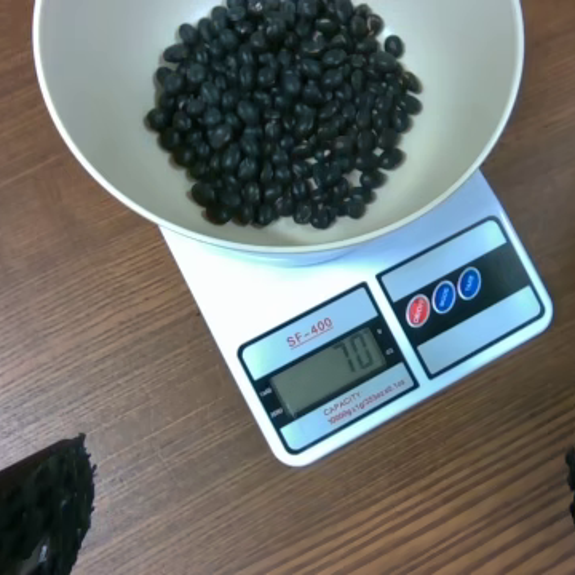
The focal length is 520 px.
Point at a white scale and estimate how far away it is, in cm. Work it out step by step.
Position in the image: (355, 333)
Opposite edges: (222, 355), (504, 214)
Size in the image = √((504 - 222)² + (355 - 214)²) = 315 px
Real size ≈ 15.1 cm
Distance from the camera = focal length × real size / size in the image = 520 × 15.1 / 315 = 24.9 cm
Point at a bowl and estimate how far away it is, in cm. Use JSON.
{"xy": [104, 39], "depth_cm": 20.3}
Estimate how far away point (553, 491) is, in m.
0.255
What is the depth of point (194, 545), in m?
0.240
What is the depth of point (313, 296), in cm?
24.1
